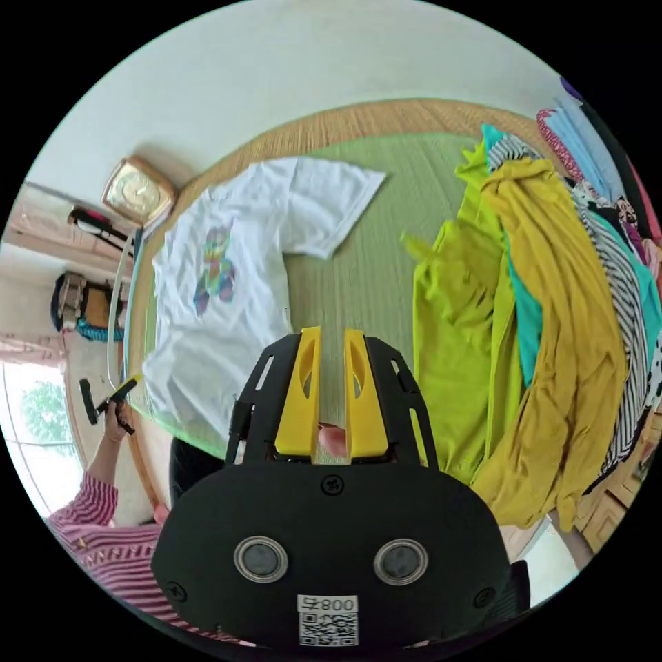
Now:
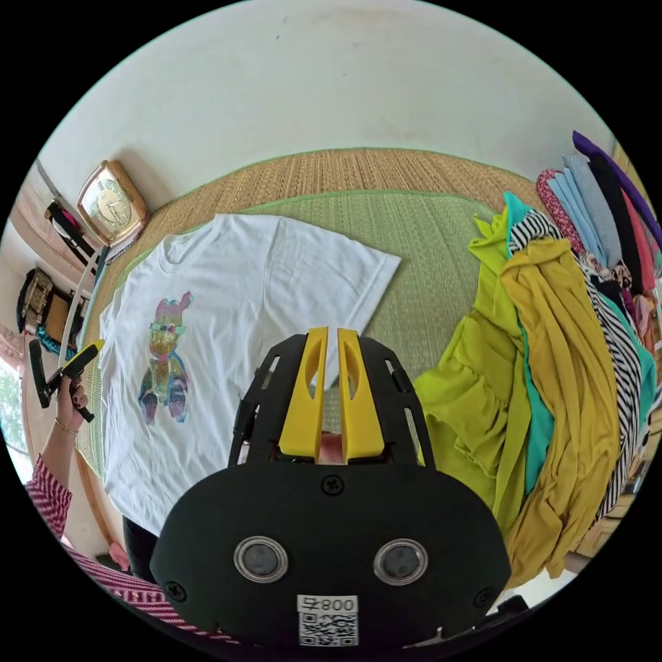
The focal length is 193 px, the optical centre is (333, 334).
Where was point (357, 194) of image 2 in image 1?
[357, 142]
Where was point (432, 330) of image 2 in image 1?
[421, 234]
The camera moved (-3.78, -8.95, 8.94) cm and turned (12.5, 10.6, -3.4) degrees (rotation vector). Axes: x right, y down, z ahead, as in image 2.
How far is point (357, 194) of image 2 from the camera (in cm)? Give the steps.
Match in image 1: (357, 142)
Lens distortion: too large to triangulate
Estimated depth ≈ 35.9 cm
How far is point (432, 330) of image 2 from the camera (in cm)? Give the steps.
Match in image 1: (421, 234)
Lens distortion: too large to triangulate
Estimated depth ≈ 25.1 cm
